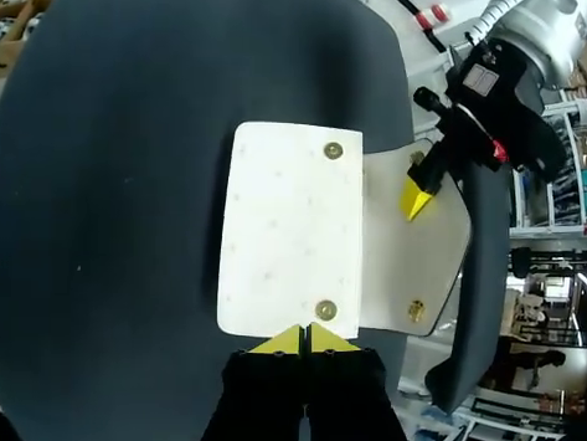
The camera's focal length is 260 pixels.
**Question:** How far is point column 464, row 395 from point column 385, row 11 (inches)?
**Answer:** 127 inches

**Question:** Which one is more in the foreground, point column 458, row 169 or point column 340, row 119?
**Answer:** point column 458, row 169

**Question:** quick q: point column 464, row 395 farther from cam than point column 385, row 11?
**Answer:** no

